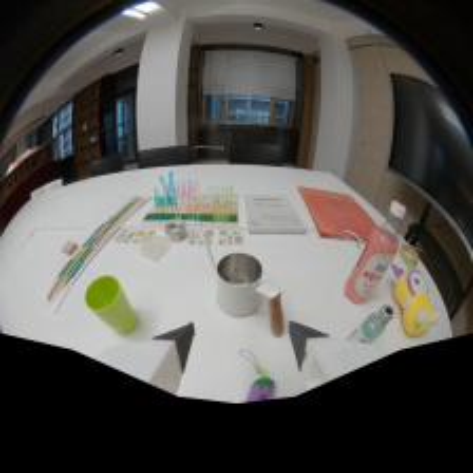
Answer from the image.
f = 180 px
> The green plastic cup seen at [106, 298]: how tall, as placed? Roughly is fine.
0.09m
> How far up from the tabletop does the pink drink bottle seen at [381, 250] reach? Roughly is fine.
0.19m
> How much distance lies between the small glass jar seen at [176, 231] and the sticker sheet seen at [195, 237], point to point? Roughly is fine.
0.06m
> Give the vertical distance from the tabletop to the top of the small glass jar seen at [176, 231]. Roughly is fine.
0.03m
